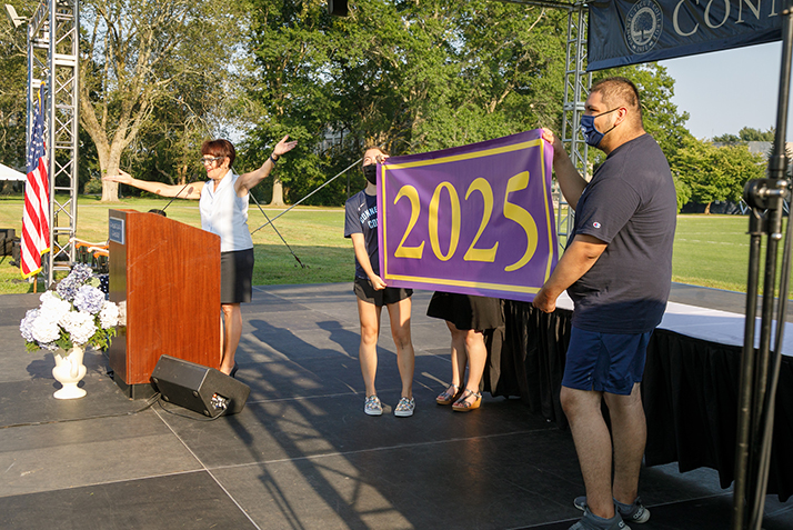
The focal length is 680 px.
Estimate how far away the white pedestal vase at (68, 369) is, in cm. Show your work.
Edges: (75, 345), (77, 398)
True size ≈ 38.7 cm
Size in pixels = √((77 − 75)² + (398 − 345)²) = 53 px
Distance from the camera = focal length × true size ÷ size in pixels = 680 × 38.7 ÷ 53 = 496.5 cm
